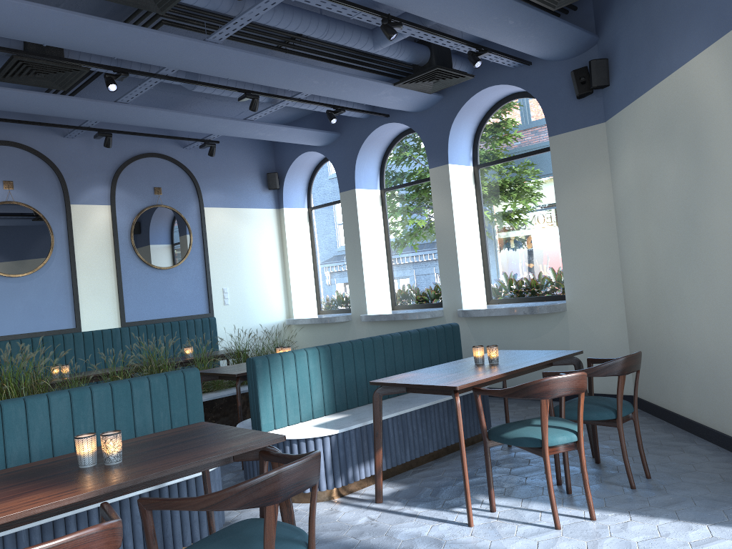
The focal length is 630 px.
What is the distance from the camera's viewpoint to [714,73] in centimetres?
407

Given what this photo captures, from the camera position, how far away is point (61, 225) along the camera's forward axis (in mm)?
7494

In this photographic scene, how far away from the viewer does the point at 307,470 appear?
213 cm

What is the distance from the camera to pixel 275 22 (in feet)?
17.1

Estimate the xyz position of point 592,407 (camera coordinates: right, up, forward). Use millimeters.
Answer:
(1387, -817, 3887)

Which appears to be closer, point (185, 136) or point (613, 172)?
point (613, 172)

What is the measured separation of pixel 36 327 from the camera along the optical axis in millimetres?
7208

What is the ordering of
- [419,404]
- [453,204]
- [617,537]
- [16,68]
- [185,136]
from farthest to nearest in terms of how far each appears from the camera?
1. [185,136]
2. [453,204]
3. [16,68]
4. [419,404]
5. [617,537]

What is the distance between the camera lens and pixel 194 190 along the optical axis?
8743mm

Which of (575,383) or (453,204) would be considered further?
(453,204)

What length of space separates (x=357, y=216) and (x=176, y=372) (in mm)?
4969

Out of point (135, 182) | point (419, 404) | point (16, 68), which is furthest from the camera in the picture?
point (135, 182)

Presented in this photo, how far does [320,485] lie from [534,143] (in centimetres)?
468

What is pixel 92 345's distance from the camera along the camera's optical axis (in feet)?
24.8

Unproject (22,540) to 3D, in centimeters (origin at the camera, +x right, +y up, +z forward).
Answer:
(-151, -117, 279)

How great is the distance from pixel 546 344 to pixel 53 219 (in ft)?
18.9

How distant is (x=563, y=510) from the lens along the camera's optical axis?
3.53 meters

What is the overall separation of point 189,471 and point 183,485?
92 centimetres

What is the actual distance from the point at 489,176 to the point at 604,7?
7.55ft

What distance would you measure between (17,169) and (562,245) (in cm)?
607

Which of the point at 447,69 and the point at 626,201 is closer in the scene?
the point at 626,201

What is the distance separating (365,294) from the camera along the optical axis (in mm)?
8449

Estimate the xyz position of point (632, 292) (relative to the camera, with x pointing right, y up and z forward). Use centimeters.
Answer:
(241, -16, 574)
